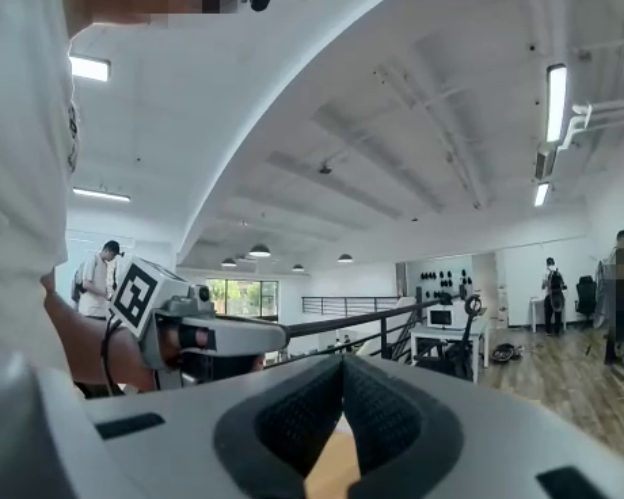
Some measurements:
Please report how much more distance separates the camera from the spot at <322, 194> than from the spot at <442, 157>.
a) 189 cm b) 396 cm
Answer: a
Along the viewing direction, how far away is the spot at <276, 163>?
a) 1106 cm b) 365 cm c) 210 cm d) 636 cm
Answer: b
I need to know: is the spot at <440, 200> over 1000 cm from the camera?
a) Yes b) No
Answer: b
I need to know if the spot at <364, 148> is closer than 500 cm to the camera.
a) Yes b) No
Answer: a
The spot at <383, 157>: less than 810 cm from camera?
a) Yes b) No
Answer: a
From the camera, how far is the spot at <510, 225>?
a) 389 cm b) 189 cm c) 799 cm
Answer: a
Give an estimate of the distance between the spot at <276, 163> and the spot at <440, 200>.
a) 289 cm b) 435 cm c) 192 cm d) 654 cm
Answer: b
